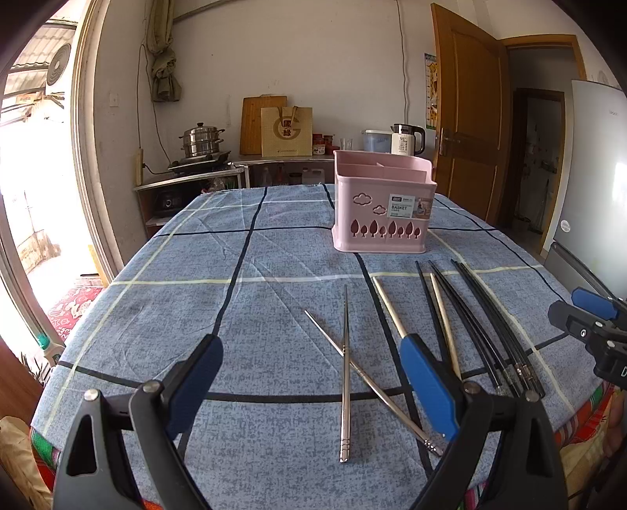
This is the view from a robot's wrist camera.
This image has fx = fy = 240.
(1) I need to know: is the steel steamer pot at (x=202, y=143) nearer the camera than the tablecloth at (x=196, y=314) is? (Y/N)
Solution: N
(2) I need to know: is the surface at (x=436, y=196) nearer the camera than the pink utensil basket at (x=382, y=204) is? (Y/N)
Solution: N
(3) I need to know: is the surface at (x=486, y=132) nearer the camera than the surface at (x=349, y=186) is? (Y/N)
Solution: N
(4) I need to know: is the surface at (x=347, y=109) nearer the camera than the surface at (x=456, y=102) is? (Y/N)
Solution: N
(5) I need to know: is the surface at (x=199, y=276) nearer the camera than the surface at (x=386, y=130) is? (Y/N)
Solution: Y
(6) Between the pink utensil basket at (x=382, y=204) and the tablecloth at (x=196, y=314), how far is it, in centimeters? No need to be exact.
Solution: ~27 cm
